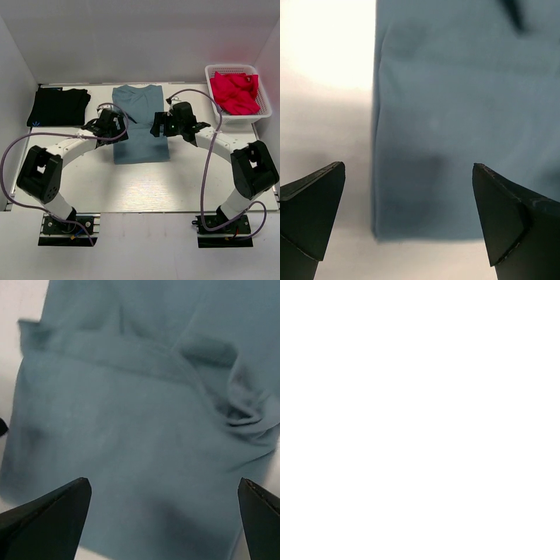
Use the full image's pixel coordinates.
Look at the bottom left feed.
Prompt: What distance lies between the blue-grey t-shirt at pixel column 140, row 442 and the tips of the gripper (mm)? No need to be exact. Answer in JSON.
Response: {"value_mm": 112}

